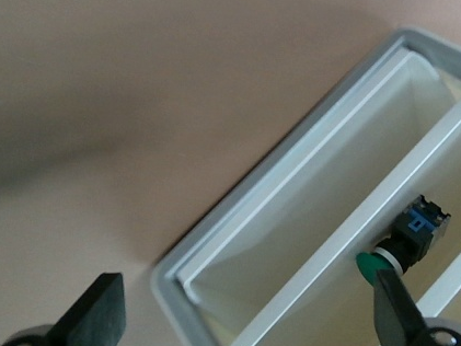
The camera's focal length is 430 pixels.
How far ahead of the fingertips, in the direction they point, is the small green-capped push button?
0.155m.
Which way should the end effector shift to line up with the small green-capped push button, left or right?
Right.
